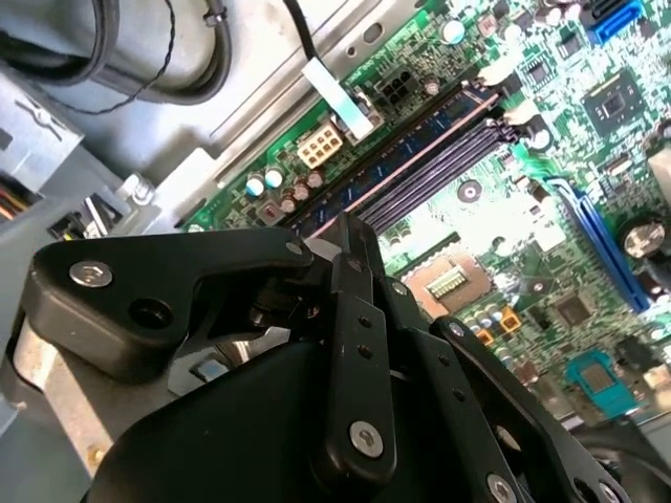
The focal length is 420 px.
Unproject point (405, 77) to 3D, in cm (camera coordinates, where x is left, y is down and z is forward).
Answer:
(-2.9, -7.2, 17.2)

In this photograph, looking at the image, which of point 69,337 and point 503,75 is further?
point 503,75

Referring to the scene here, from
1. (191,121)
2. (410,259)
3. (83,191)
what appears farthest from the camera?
(410,259)

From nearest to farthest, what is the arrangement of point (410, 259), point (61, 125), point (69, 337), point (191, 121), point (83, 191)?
point (69, 337) → point (61, 125) → point (83, 191) → point (191, 121) → point (410, 259)

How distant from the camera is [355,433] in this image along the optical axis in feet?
0.204

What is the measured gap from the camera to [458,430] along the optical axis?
7.1 cm

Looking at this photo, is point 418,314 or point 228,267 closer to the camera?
point 228,267

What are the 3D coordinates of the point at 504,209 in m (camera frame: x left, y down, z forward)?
(-0.087, -0.021, 0.210)

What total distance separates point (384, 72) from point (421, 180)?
0.167 feet

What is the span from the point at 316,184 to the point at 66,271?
0.131 m

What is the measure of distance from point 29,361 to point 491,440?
0.080 meters

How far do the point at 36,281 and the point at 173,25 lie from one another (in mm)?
140

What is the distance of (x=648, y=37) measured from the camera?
17.3cm

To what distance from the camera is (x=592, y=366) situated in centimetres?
25.3

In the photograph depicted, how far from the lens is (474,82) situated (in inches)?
6.54

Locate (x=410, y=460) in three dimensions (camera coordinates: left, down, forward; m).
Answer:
(-0.013, 0.036, 0.070)

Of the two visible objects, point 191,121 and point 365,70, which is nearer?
point 365,70

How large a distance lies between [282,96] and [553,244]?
15.9 centimetres

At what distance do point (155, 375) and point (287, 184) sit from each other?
141mm

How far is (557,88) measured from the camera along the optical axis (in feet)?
0.597

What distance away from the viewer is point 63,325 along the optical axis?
0.063 metres

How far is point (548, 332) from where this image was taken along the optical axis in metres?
0.251

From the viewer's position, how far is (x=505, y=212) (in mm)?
211
